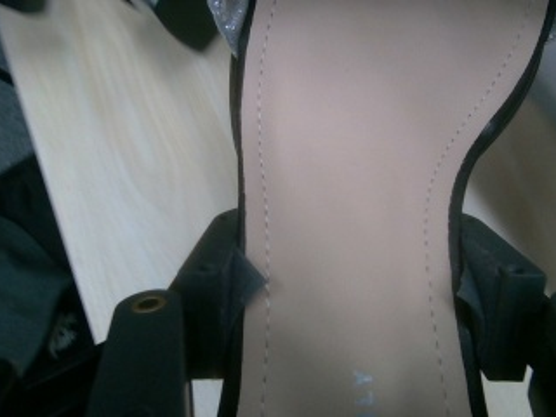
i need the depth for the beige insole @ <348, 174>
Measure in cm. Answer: 8
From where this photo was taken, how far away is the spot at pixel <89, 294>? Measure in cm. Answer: 22
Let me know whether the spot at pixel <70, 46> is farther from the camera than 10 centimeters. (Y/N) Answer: Y
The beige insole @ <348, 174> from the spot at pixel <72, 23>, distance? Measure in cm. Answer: 27
